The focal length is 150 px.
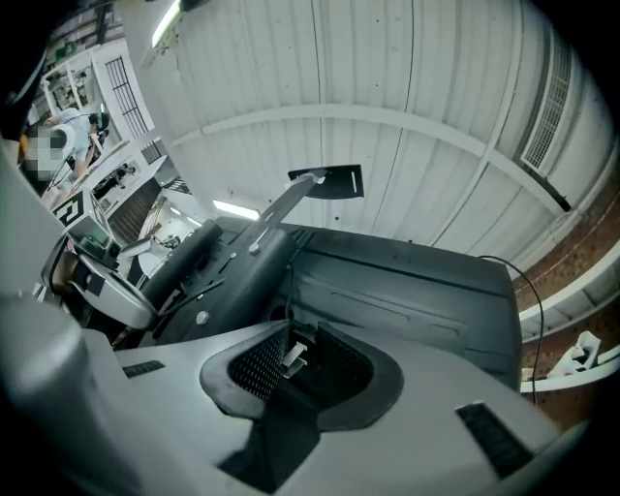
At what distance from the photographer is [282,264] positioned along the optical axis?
0.175 metres

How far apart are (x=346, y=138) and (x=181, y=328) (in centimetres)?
162.1

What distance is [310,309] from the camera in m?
0.155

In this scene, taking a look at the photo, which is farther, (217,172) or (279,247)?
(217,172)

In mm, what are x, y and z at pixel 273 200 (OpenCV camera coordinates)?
(-565, -813, 2351)

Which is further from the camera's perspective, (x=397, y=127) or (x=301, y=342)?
(x=397, y=127)

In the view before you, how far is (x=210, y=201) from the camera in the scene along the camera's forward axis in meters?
3.510

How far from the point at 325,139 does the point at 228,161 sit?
1.714 metres

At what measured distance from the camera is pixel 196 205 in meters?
4.078

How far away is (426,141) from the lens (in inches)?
33.12

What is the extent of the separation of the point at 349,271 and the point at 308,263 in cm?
9.2

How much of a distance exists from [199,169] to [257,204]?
163.7 cm

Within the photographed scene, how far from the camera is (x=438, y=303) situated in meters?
0.190

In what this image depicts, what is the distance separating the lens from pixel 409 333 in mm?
109

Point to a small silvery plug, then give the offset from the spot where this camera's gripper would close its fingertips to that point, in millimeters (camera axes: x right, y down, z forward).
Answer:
(293,356), offset (-4, 25, -13)

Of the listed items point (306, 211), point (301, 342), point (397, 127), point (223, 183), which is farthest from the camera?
point (223, 183)

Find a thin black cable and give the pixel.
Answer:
(288, 292)

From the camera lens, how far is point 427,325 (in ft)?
0.348

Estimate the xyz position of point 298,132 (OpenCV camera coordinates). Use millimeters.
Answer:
(-91, -1216, 1299)
